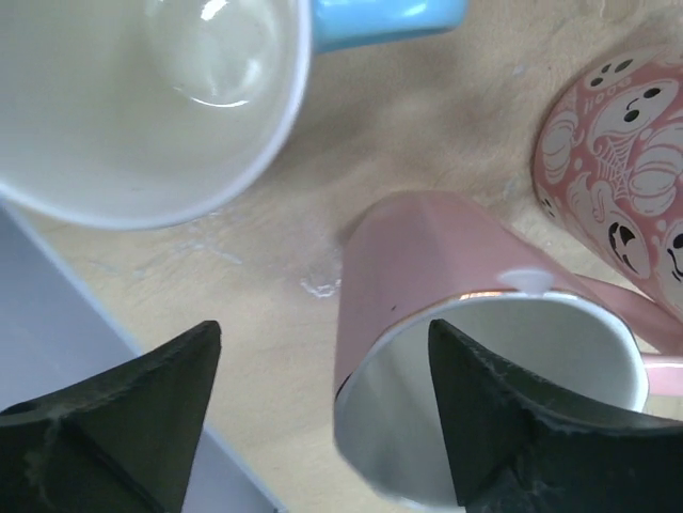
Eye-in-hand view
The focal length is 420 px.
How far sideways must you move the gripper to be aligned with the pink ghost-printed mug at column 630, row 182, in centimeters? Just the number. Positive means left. -9.6
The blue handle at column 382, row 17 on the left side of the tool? no
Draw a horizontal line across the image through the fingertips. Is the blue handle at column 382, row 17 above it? yes
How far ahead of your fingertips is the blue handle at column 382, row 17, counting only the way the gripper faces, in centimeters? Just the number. 1.1
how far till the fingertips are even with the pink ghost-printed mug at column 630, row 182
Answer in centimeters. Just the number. 2.1
